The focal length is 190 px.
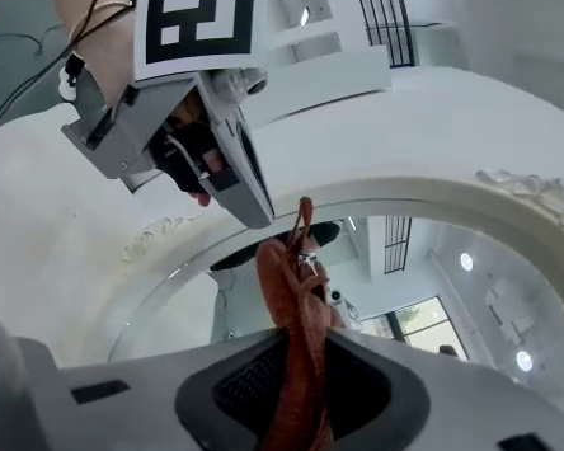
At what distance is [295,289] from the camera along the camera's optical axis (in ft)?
0.347

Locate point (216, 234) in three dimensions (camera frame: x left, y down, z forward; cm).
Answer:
(10.0, 1.3, 29.1)

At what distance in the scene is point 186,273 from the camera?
301mm

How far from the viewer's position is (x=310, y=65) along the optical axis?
0.802m

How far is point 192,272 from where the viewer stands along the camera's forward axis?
306mm

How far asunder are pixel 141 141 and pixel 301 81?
1.042 m

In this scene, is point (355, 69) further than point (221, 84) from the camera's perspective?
Yes

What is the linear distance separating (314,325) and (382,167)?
8.62 inches

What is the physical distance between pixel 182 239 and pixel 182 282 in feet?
0.252

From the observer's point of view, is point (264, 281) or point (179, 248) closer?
point (264, 281)

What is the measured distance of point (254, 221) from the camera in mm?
165

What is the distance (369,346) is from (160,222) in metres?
0.431

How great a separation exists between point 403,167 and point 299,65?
0.949 meters

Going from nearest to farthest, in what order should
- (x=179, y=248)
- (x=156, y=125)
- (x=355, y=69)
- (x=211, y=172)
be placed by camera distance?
(x=156, y=125) → (x=211, y=172) → (x=179, y=248) → (x=355, y=69)

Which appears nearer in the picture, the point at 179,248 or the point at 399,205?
the point at 399,205

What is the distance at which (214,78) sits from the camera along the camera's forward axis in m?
0.090

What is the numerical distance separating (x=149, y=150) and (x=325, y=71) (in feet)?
3.478

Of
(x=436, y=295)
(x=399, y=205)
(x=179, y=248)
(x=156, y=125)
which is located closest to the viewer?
(x=156, y=125)

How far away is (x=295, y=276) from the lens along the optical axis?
11.2cm

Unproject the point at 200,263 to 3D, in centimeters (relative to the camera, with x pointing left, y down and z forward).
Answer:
(13.5, 6.1, 30.5)

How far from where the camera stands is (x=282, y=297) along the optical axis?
4.15 inches

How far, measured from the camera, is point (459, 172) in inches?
6.44

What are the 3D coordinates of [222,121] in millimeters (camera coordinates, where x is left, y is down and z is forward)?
(35, -60, 103)
